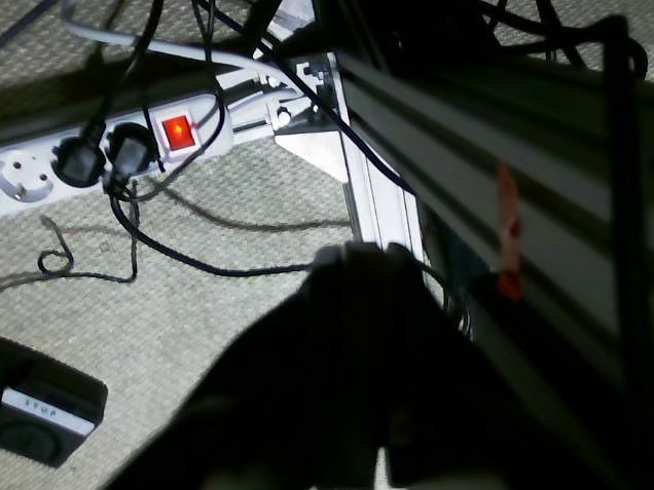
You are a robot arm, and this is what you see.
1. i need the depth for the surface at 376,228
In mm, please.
625 mm
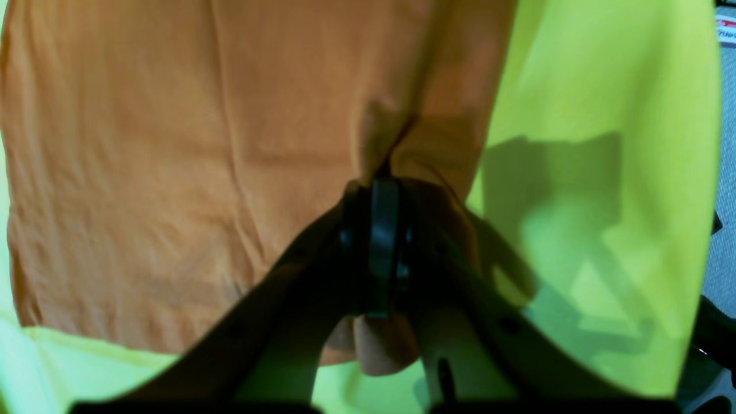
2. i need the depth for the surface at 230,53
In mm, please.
138 mm
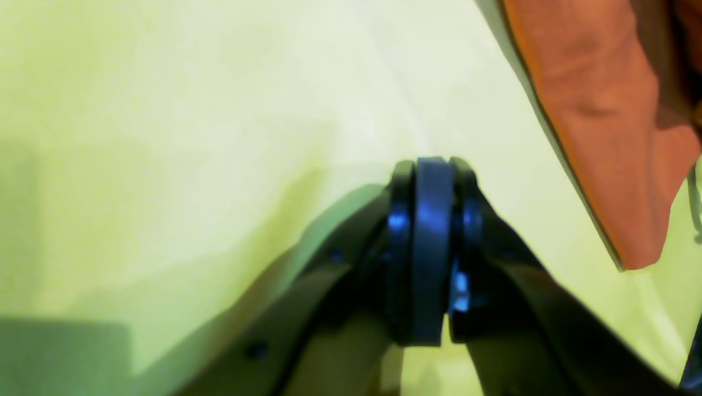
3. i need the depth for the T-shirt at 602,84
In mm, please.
186 mm
